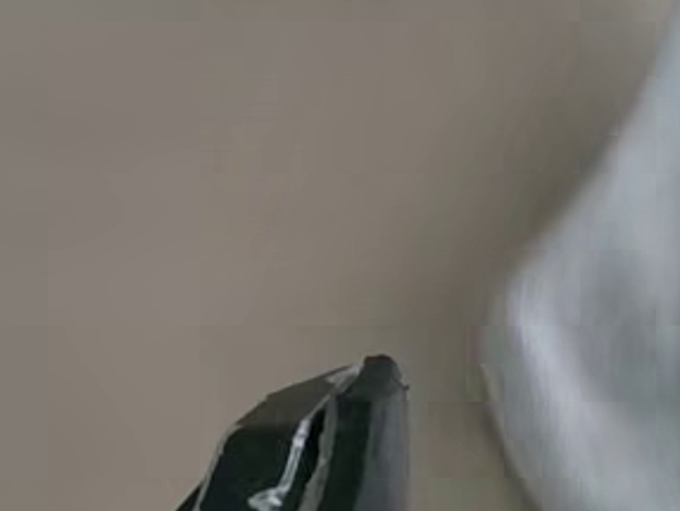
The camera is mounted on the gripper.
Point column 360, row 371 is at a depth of 8.5 centimetres.
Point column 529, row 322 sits 16.3 centimetres from the camera.
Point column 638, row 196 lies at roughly 15.0 centimetres from the camera.
